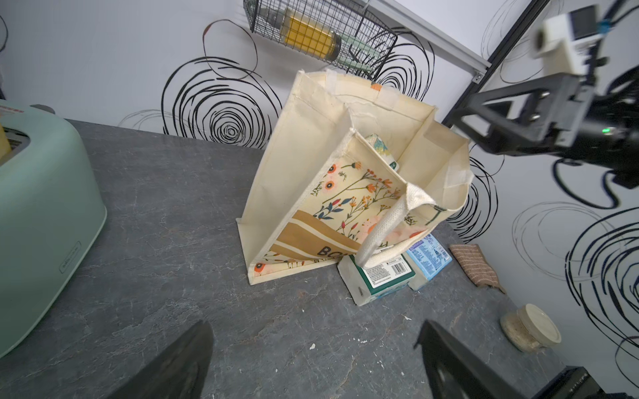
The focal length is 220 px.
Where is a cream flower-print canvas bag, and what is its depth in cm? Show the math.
Location: (331, 204)
Edges: (260, 162), (431, 230)
Apparent size = sqrt((431 - 260)**2 + (230 - 162)**2) = 184 px
True size ~ 27.9 cm
Depth = focal length * true size / apparent size = 220 * 27.9 / 184 = 33.4 cm
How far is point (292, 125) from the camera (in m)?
0.285
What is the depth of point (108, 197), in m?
0.398
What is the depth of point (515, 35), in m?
0.680
